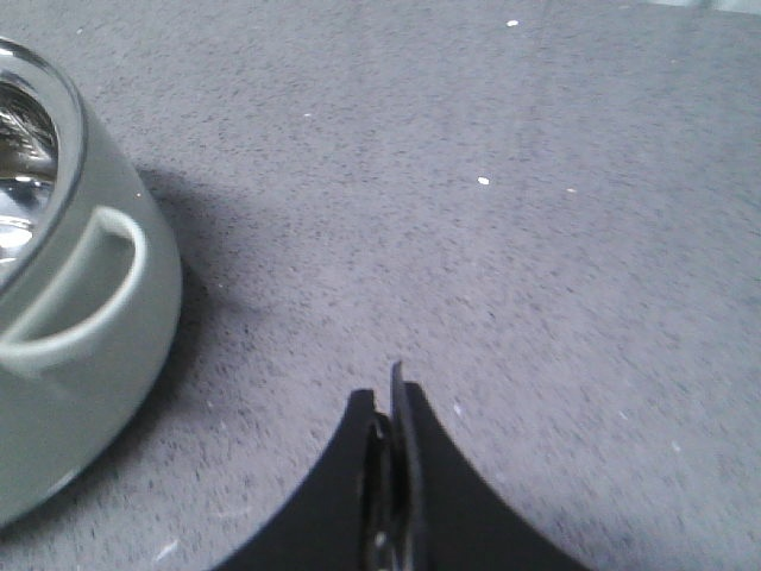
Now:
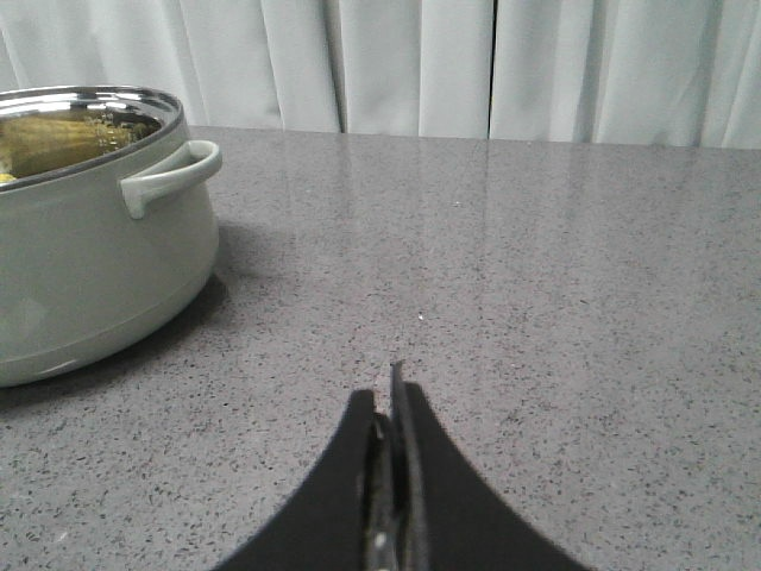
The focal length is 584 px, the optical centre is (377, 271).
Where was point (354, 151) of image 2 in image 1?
[372, 20]
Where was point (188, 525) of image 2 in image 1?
out of view
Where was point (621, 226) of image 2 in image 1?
[748, 218]
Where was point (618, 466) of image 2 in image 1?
out of view
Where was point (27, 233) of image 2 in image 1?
out of view
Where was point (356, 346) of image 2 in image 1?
hidden
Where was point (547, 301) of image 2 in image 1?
[635, 389]
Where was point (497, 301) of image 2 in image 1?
[565, 384]
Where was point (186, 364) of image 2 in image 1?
[150, 497]
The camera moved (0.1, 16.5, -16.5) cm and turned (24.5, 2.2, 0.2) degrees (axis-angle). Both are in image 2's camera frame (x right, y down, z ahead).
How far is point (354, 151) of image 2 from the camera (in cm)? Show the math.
Same point in image 1: (372, 20)
Lens distortion: small
Corrected for the turn = (372, 20) rotated by (-24.5, -2.2, -0.2) degrees = (350, 284)
Parallax in y = 284 − 151 = 133 px
Pixels from centre = 284 − 271 = 13 px
Depth = (focal length × move down − pixels from centre × move ahead) / parallax = (584 × 16.5 − 13 × (-16.5)) / 133 = (9636 − (-214.5)) / 133 = 9850.5 / 133 = 74.1 cm
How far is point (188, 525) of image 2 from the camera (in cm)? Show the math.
Same point in image 1: out of view, so can't triangulate
Depth ≈ 28.1 cm
